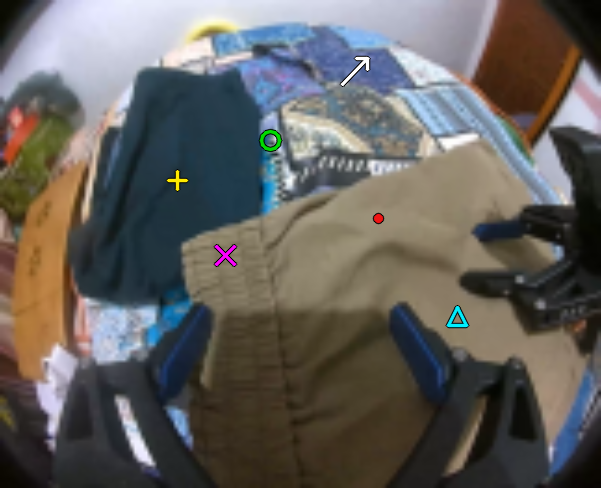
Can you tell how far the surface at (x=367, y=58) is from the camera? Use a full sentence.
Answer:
In camera coordinates, the surface at (x=367, y=58) has a depth of 0.361 m.
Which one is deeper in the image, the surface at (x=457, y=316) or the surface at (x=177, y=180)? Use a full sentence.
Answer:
Of the pair the surface at (x=177, y=180) and the surface at (x=457, y=316), the one farther out is the surface at (x=177, y=180).
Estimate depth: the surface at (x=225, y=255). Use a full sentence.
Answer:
The range from the camera to the surface at (x=225, y=255) is 0.122 m.
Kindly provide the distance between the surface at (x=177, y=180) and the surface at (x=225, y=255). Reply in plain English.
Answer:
Straight-line distance, the surface at (x=177, y=180) to the surface at (x=225, y=255): 0.164 m.
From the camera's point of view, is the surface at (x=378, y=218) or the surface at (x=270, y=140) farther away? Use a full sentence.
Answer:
Ranking the surface at (x=270, y=140) and the surface at (x=378, y=218) by depth, the farther comes out as the surface at (x=270, y=140).
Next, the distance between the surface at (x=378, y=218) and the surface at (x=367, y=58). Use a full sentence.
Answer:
The straight-line distance between the surface at (x=378, y=218) and the surface at (x=367, y=58) is 0.447 m.
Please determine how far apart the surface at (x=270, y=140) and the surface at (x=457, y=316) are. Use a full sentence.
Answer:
The segment joining the surface at (x=270, y=140) and the surface at (x=457, y=316) has a length of 0.230 m.
